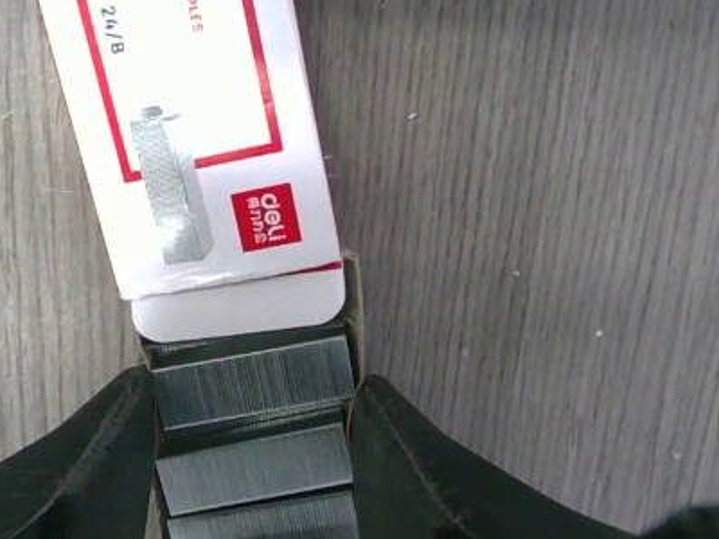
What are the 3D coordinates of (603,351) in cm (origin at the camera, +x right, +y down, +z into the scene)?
(4.6, 1.6, 15.7)

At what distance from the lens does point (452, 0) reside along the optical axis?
13.5cm

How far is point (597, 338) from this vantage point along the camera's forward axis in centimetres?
15.6

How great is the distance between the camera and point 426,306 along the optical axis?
5.89 inches

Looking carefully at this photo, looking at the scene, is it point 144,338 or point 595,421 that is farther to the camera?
point 595,421

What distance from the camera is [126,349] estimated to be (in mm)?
145

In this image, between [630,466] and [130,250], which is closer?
[130,250]

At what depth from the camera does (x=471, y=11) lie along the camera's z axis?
13.6 centimetres

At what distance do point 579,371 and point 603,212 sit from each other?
0.103ft

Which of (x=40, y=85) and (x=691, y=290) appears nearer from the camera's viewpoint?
(x=40, y=85)

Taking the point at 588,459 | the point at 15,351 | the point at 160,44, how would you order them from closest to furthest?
1. the point at 160,44
2. the point at 15,351
3. the point at 588,459

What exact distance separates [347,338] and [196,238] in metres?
0.03

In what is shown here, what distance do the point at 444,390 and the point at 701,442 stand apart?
55 mm

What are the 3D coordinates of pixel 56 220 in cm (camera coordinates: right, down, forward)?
(-5.5, -0.9, 13.6)

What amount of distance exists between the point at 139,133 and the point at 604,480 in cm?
11.5

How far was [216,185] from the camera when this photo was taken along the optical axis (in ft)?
0.41

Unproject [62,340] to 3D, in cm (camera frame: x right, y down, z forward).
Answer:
(-5.7, 1.3, 14.2)

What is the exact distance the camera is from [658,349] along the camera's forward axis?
0.518 ft

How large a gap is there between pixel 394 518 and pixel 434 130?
0.07m

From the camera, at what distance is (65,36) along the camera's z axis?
0.12m

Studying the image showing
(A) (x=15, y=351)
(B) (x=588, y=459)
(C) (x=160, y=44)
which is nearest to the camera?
(C) (x=160, y=44)

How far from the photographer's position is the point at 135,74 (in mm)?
119

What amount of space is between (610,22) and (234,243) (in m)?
0.07
